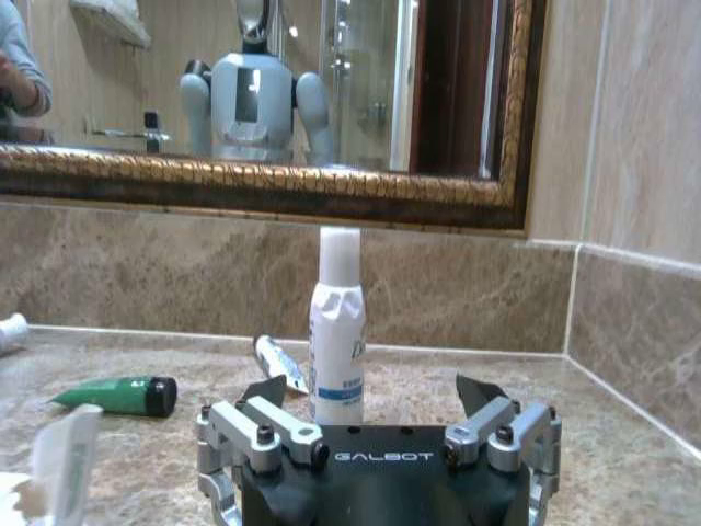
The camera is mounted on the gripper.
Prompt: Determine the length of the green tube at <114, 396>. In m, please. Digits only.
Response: 0.105

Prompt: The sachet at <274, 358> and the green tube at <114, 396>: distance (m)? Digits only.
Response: 0.148

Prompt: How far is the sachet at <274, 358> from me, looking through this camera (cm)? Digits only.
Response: 39.2

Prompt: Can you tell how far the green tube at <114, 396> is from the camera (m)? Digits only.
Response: 0.309

